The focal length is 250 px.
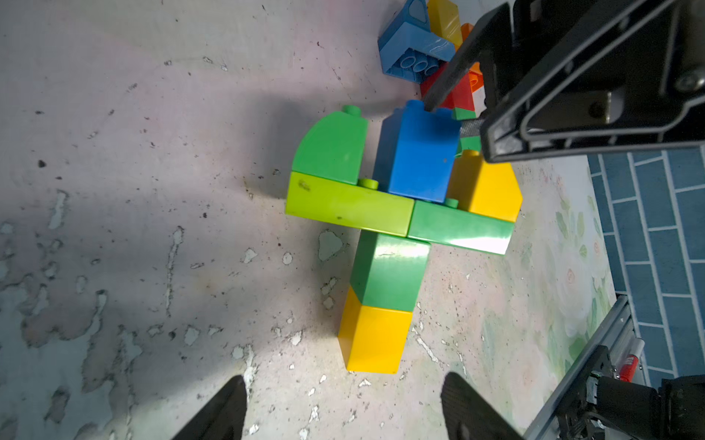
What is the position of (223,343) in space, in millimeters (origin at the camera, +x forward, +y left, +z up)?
(129, 70, -63)

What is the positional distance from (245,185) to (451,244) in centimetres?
12.2

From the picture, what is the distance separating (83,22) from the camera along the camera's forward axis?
4.74 inches

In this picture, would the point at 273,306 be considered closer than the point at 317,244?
Yes

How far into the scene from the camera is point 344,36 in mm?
211

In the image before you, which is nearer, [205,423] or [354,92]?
[205,423]

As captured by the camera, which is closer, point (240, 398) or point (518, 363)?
point (240, 398)

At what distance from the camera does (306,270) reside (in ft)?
0.527

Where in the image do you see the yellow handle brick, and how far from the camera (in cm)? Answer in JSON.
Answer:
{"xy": [376, 337], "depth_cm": 13.6}

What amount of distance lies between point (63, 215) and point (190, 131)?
6.5cm

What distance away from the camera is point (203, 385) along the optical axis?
120 millimetres

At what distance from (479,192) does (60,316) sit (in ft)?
0.657

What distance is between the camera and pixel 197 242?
13.0 cm

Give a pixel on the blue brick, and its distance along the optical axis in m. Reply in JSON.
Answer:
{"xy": [418, 156], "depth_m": 0.125}

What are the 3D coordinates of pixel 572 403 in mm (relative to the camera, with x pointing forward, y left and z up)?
(319, -287, -224)

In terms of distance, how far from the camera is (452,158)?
0.130 m

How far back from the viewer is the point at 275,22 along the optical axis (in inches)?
6.98

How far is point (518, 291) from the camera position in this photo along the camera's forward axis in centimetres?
30.3

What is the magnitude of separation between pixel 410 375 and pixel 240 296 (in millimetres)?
145
